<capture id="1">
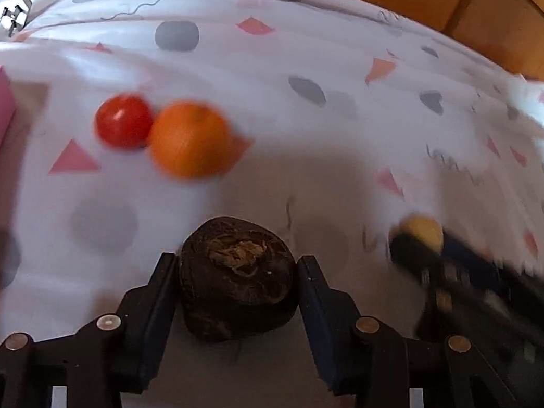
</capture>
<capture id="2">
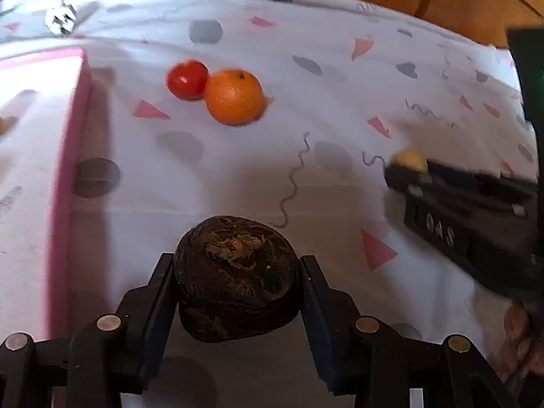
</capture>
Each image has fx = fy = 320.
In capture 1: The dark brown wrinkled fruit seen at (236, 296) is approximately 40 mm in width.
